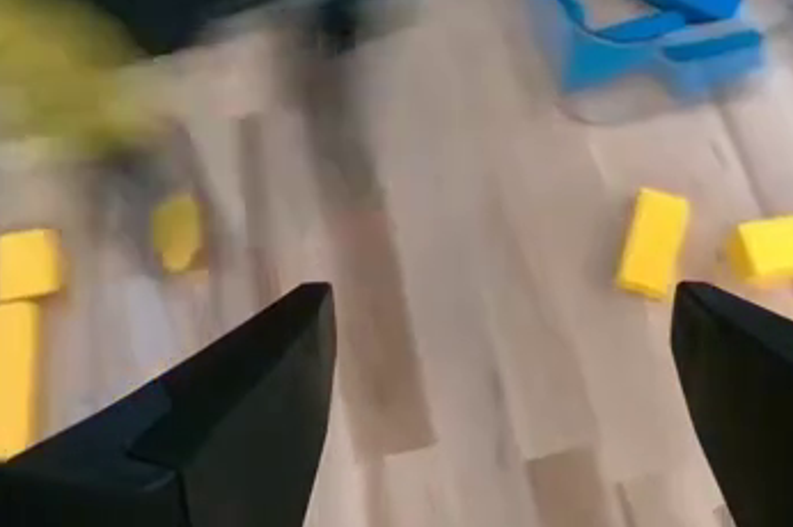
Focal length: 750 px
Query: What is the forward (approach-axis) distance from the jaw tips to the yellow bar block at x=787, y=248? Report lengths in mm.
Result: about 280 mm
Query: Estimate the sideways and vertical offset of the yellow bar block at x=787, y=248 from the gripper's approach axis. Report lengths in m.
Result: right by 0.180 m, down by 0.122 m
